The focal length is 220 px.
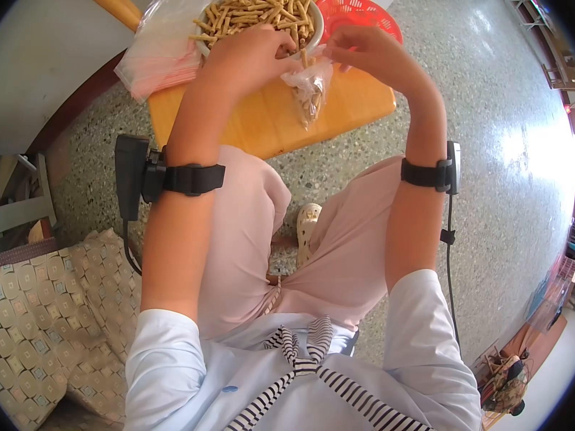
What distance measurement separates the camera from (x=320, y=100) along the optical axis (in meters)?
0.30

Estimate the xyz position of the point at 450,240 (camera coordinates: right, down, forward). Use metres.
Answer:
(0.234, 0.036, 0.251)

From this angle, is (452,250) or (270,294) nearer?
(270,294)

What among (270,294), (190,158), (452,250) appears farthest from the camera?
(452,250)

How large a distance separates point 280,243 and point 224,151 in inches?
23.93

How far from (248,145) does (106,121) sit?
845mm

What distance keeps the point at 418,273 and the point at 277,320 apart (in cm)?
23.6

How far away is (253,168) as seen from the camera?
0.25 m

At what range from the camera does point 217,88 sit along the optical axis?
0.16 metres

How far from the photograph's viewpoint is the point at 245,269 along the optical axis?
0.28 m

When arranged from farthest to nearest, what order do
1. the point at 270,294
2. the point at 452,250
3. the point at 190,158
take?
1. the point at 452,250
2. the point at 270,294
3. the point at 190,158

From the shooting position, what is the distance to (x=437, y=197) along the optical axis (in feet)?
0.67

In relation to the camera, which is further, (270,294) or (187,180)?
(270,294)

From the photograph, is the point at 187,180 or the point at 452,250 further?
the point at 452,250

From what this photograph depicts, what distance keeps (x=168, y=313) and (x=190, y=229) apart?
3.48 inches

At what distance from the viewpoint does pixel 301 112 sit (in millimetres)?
313

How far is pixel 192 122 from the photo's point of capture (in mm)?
161

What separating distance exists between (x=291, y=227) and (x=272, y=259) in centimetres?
14.3

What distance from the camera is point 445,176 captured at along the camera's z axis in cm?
19.4

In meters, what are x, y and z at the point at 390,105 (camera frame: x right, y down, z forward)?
(0.191, -0.201, 0.339)

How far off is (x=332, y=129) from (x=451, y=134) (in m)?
0.84

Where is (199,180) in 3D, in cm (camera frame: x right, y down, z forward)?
(-7.4, -2.9, 17.4)

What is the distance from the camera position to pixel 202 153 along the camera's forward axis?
172 mm
